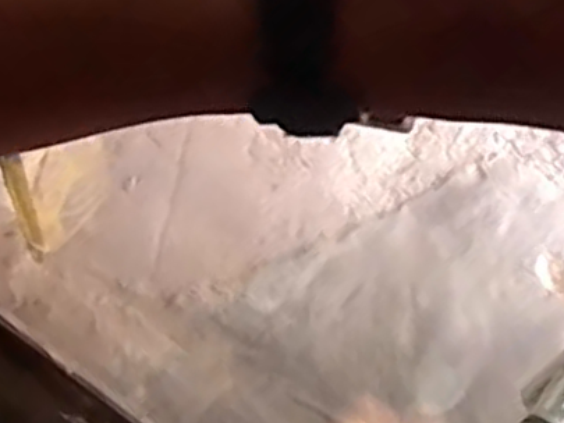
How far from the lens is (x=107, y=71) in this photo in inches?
12.09

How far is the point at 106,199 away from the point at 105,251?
0.310ft

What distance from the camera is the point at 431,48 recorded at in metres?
0.283

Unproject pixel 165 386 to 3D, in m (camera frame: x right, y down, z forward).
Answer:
(-0.198, 0.296, 1.548)

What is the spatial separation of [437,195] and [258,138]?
35.7 centimetres

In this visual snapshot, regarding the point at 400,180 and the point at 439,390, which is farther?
the point at 400,180

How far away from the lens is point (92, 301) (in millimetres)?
1620

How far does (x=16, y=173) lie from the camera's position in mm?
1462

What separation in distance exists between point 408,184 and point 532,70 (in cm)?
152.4

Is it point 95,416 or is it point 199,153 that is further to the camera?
point 199,153

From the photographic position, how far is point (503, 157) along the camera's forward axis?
183.1cm

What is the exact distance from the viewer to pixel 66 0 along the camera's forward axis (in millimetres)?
298

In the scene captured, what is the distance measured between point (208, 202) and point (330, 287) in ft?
0.906

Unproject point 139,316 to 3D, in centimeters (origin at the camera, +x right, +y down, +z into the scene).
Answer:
(-25.2, 18.6, 162.6)

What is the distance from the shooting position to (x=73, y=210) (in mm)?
1642

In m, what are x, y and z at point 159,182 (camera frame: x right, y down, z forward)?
(-0.228, -0.053, 1.720)

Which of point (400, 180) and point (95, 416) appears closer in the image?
point (95, 416)

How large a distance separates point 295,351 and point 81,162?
0.508m

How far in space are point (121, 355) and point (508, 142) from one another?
858mm

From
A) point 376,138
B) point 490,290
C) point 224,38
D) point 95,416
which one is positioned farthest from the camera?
point 376,138

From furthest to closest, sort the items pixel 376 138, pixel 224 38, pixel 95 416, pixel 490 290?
pixel 376 138, pixel 490 290, pixel 95 416, pixel 224 38

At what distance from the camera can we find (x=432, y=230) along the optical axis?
5.769ft

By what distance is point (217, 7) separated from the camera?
0.291 metres
